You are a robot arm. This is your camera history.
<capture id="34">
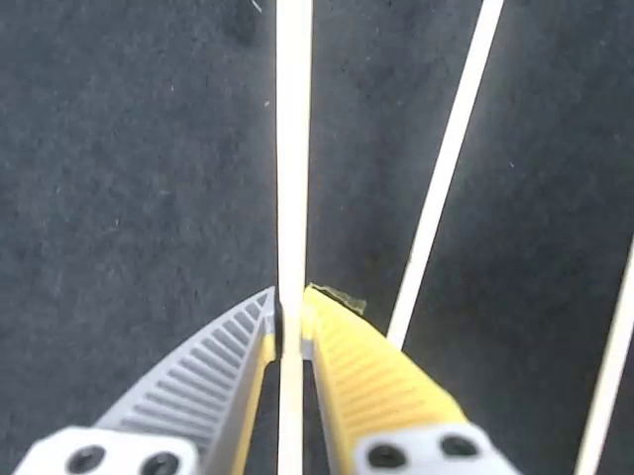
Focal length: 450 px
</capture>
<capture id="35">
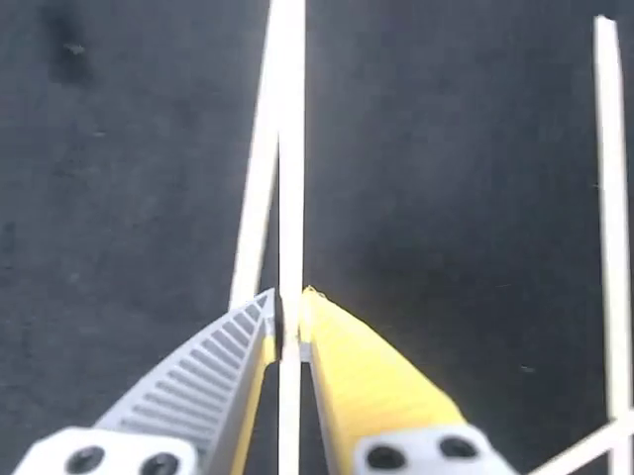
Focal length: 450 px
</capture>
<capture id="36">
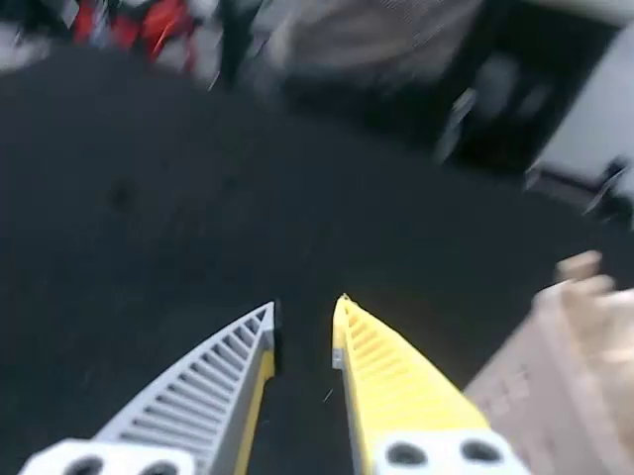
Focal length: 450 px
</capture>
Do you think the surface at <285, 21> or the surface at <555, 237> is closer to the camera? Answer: the surface at <555, 237>
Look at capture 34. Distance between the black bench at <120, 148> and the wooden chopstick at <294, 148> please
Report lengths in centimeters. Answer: approx. 7.4 centimetres
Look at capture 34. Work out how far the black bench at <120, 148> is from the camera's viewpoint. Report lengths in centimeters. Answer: approx. 15.7 centimetres
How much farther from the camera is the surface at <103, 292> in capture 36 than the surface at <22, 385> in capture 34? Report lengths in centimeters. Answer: 13.0 centimetres
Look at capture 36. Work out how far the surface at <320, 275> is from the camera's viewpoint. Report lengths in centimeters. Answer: approx. 34.2 centimetres
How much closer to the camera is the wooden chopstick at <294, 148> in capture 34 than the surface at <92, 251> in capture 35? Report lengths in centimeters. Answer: 5.5 centimetres
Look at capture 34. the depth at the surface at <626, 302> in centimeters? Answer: approx. 16.4 centimetres
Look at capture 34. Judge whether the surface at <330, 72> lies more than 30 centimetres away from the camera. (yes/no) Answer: no
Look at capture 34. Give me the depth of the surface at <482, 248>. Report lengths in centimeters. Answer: approx. 16.0 centimetres
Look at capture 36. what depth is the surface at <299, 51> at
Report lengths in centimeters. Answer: approx. 68.8 centimetres
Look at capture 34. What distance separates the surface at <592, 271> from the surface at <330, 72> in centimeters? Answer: approx. 11.6 centimetres
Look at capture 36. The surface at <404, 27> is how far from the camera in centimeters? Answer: approx. 64.1 centimetres
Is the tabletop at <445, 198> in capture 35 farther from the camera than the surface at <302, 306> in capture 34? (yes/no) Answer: yes
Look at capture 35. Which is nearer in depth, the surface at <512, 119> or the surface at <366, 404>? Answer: the surface at <366, 404>
